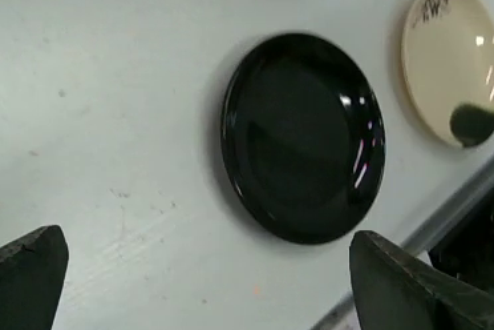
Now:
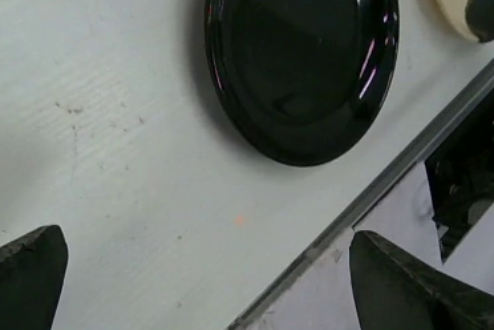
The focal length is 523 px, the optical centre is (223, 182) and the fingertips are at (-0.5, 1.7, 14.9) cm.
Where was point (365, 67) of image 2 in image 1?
[358, 163]
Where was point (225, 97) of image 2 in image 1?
[240, 190]
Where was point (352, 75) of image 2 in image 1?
[346, 169]
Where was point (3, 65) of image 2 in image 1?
[75, 161]
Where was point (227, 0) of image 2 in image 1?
[238, 119]
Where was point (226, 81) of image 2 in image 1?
[239, 176]
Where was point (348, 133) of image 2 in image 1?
[347, 216]
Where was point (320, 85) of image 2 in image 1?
[320, 179]
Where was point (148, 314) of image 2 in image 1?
out of view
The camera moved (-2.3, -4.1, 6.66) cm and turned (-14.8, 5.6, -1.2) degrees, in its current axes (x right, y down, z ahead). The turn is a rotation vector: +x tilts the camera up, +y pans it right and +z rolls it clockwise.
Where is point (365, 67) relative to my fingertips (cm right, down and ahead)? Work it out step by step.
In image 1: (358, 163)
Lens distortion: small
Corrected for the turn = (358, 163) rotated by (14.8, -5.6, 1.2) degrees = (311, 28)
Disparity in x = 311 - 365 = -54 px
Pixels from centre = 311 - 223 = 88 px
Depth = (focal length * move right - pixels from centre * move ahead) / disparity = (523 * (-2.3) - 88 * 6.66) / (-54) = (-1202.9 - 586.08) / (-54) = -1788.98 / (-54) = 33.1 cm
Right of the camera = (x - centre x) * depth / focal length = (365 - 223) * 33.1 / 523 = 9.0 cm
Down from the camera = (y - centre y) * depth / focal length = (67 - 182) * 33.1 / 523 = -7.3 cm
From the fingertips = (right, down, depth) - fingertips = (9.0, -7.3, 33.1) - (-0.5, 1.7, 14.9) = (9.5, -9.0, 18.2) cm
Would closing now pinch that exact spot? no
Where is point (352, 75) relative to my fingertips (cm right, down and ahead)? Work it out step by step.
In image 1: (346, 169)
Lens distortion: small
Corrected for the turn = (346, 169) rotated by (14.8, -5.6, 1.2) degrees = (298, 33)
Disparity in x = 298 - 352 = -54 px
Pixels from centre = 298 - 223 = 75 px
Depth = (focal length * move right - pixels from centre * move ahead) / disparity = (523 * (-2.3) - 75 * 6.66) / (-54) = (-1202.9 - 499.5) / (-54) = -1702.4 / (-54) = 31.5 cm
Right of the camera = (x - centre x) * depth / focal length = (352 - 223) * 31.5 / 523 = 7.8 cm
Down from the camera = (y - centre y) * depth / focal length = (75 - 182) * 31.5 / 523 = -6.4 cm
From the fingertips = (right, down, depth) - fingertips = (7.8, -6.4, 31.5) - (-0.5, 1.7, 14.9) = (8.3, -8.1, 16.6) cm
Would closing now pinch that exact spot? no
